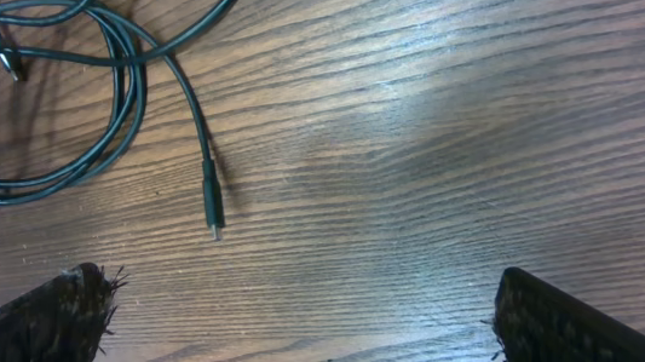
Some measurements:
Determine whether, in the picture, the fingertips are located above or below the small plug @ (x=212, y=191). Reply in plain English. The fingertips appear below the small plug @ (x=212, y=191) in the picture.
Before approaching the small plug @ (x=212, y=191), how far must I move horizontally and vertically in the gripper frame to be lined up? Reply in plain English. To line the gripper up with the small plug @ (x=212, y=191) in its own frame, it should move 51 mm to the left and 39 mm down.
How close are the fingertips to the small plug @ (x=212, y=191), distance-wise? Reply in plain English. Distance from the claw tips to the small plug @ (x=212, y=191) is estimated at 124 mm.
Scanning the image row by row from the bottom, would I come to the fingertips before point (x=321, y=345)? No.
